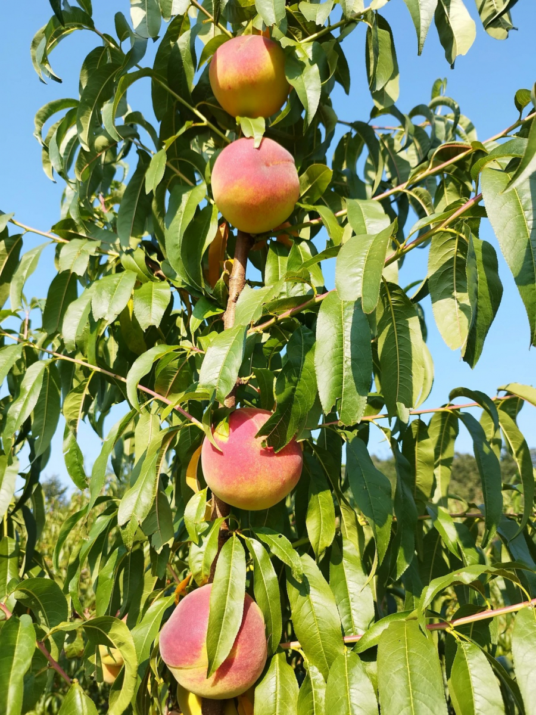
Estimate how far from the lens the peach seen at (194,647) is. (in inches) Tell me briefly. Somewhere near 25.4 inches.
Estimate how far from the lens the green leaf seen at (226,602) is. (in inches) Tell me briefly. Somewhere near 24.9 inches.
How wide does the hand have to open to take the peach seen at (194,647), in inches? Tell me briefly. Maybe 3.0 inches.
